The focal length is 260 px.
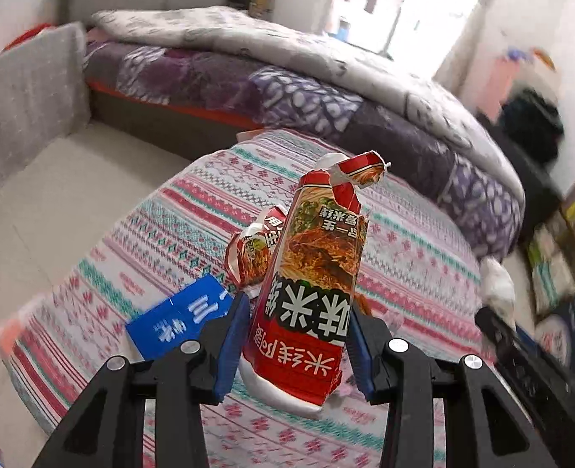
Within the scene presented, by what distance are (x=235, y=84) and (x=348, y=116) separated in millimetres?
292

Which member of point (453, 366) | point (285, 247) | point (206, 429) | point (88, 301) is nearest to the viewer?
point (453, 366)

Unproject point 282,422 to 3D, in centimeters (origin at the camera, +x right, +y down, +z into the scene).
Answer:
(-0.6, 18.0, 20.0)

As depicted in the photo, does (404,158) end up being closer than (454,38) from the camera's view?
Yes

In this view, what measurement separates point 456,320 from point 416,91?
1.925 feet

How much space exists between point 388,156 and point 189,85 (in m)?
0.559

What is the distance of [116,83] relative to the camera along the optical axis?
0.680 metres

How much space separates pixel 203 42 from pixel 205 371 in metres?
0.891

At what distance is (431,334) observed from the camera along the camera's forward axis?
293 millimetres

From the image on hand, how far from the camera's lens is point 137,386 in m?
0.061

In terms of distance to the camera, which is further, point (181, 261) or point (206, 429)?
point (181, 261)

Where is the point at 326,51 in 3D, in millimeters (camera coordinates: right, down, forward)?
(106, -519, 596)

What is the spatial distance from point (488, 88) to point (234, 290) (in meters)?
2.572

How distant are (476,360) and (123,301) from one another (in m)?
0.301

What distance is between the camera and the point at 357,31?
1.933 meters

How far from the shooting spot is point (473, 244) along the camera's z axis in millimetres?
513

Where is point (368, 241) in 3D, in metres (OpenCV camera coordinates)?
(0.121, 0.011, 0.373)

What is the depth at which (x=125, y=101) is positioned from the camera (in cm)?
74.7

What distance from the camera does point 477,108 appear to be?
1.739 m

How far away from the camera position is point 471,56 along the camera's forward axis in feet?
4.723

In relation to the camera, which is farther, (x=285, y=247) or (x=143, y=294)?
(x=143, y=294)

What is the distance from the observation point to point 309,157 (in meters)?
0.481

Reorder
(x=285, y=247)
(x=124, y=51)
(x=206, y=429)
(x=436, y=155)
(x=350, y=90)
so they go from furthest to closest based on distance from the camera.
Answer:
(x=124, y=51)
(x=350, y=90)
(x=436, y=155)
(x=206, y=429)
(x=285, y=247)
